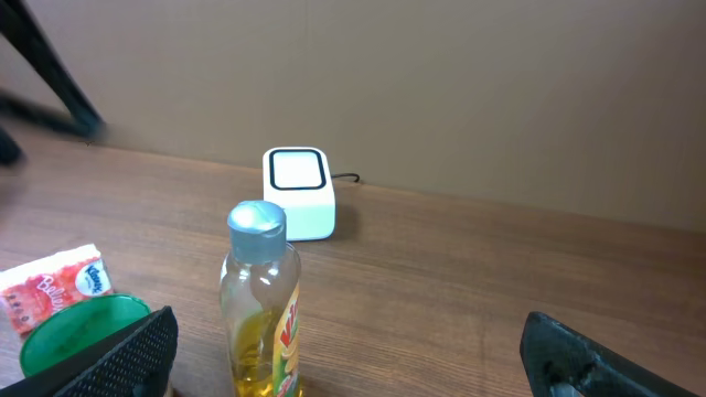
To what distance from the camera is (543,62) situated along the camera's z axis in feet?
1.667

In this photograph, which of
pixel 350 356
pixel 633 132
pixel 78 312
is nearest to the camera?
pixel 78 312

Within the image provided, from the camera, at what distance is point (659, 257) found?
19.02 inches

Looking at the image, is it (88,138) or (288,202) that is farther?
(288,202)

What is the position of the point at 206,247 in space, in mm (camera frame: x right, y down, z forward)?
(-174, 61, 436)

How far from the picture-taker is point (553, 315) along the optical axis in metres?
0.368

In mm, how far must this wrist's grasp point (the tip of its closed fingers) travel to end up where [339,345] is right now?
242

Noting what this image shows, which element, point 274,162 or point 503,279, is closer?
point 503,279

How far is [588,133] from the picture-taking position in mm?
535

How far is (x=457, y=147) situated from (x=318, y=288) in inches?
13.47

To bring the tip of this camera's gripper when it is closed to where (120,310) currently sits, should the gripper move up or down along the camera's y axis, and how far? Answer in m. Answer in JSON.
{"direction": "down", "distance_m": 0.038}

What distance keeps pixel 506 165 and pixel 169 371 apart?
58.5 cm

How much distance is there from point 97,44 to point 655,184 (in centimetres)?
97.3

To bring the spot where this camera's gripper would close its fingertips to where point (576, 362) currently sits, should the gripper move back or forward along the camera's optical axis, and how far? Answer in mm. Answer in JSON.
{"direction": "back", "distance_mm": 22}

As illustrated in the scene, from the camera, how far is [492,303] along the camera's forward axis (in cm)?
37.9

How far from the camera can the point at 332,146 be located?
24.84 inches

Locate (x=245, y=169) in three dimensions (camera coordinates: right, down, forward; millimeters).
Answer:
(-194, -53, 667)

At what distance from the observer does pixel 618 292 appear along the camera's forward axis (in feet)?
1.343

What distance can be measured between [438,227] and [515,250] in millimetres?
106

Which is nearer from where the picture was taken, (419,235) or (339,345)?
(339,345)

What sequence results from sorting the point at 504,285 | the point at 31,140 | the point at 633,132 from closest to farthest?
the point at 504,285 < the point at 633,132 < the point at 31,140

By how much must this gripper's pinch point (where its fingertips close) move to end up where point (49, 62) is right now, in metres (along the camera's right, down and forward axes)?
(-0.145, -0.100, 0.076)

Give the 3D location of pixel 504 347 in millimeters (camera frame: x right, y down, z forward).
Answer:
(143, 138, 326)

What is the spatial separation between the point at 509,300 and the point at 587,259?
16.6 centimetres

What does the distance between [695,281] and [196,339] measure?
576mm

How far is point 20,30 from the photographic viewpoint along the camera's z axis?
16.1cm

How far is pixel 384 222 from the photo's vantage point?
1.711 feet
